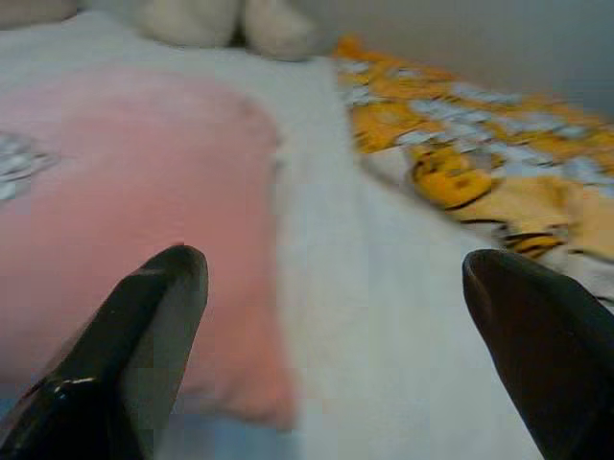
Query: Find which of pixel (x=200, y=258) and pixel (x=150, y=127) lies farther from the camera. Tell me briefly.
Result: Farther: pixel (x=150, y=127)
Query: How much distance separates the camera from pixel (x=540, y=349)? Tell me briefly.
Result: About 7.3 centimetres from the camera.
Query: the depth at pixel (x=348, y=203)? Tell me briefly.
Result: 48.4 centimetres, roughly.
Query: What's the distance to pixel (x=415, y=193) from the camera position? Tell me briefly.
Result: Estimated at 51.1 centimetres.
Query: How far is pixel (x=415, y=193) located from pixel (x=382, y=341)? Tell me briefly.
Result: Around 25.4 centimetres.
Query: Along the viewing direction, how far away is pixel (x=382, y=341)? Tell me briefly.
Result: 31.3 centimetres, roughly.
